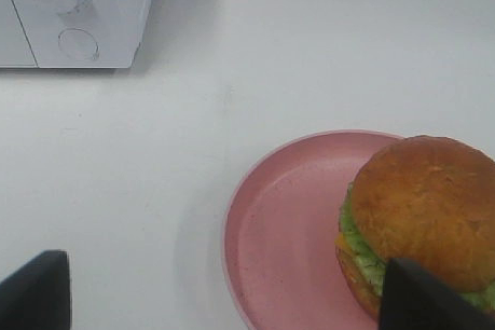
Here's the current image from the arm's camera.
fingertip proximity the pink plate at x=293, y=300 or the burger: The burger.
